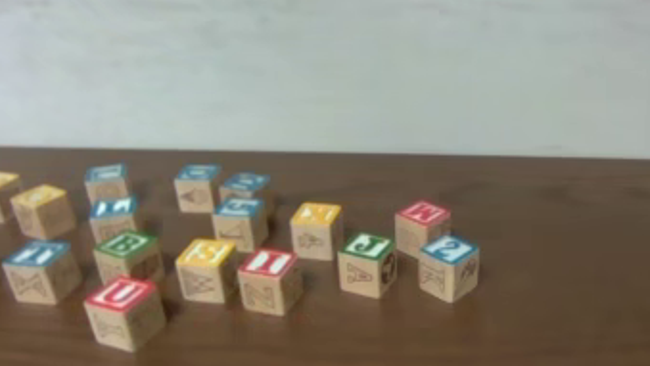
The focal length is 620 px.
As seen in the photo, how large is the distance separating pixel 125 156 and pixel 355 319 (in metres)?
0.363

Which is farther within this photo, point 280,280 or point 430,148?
point 430,148

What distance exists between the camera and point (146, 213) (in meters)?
0.545

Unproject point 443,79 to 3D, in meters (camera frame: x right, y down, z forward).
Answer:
(0.112, -0.097, 0.583)

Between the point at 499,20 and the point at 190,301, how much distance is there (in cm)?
35.3

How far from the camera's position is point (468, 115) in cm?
59.3

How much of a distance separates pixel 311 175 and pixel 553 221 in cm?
22.8

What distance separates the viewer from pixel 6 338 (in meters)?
0.409

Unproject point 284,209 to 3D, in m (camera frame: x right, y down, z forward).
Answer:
(-0.032, 0.023, 0.534)

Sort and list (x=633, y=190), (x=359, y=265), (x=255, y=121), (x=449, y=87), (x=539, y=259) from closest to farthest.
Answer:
(x=359, y=265), (x=539, y=259), (x=633, y=190), (x=449, y=87), (x=255, y=121)

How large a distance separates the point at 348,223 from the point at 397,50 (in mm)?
178

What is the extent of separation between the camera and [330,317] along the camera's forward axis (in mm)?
396

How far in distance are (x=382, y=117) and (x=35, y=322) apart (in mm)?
341

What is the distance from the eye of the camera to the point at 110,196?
0.546 m

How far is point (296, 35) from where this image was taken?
59.6 centimetres

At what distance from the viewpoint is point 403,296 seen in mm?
407

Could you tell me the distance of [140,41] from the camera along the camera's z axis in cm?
63.2

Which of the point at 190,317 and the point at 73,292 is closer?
the point at 190,317

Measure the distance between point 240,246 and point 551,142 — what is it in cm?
31.5

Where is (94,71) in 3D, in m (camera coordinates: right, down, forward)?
(-0.216, -0.105, 0.654)

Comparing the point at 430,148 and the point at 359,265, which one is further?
the point at 430,148

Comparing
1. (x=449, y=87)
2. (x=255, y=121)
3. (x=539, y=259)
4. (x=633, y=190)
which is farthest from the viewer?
(x=255, y=121)

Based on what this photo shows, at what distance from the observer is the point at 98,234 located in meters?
0.485
